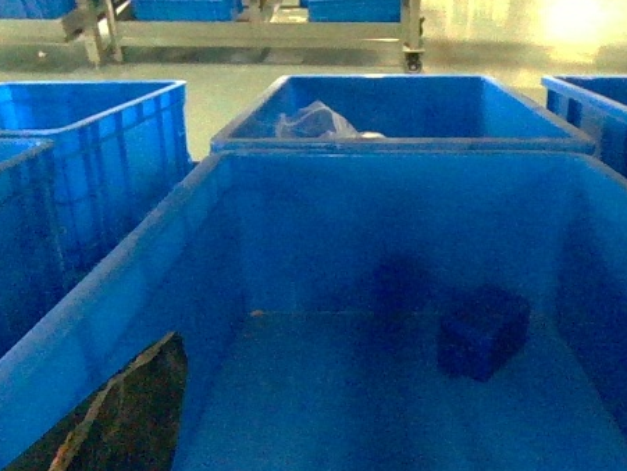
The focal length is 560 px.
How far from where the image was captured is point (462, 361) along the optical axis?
431 millimetres

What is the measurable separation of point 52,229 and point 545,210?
445mm

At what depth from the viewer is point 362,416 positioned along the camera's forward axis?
410mm

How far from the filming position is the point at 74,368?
0.236 m

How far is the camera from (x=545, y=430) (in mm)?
380

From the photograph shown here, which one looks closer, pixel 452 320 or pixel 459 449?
pixel 459 449

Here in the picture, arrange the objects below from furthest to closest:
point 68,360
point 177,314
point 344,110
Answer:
point 344,110 → point 177,314 → point 68,360

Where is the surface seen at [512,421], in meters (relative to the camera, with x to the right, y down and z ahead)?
(0.142, 0.134, 0.390)

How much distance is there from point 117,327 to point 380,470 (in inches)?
7.81

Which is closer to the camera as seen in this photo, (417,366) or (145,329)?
(145,329)

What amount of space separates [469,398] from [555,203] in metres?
0.181

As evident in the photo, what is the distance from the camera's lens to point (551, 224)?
0.469 meters

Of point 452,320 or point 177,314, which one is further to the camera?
point 452,320

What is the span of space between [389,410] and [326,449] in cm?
5.7

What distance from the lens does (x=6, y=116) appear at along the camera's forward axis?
960 millimetres

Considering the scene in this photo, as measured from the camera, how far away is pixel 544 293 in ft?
1.606

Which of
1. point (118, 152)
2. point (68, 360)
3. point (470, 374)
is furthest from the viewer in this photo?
point (118, 152)

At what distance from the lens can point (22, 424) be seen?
204 millimetres

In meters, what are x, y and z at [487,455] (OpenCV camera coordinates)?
(0.116, 0.148, 0.367)

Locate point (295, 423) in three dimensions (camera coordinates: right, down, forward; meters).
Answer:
(-0.012, 0.135, 0.407)

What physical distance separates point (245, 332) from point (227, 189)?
12.9 centimetres

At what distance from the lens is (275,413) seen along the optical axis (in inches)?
16.40

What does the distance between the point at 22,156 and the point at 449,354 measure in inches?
15.33
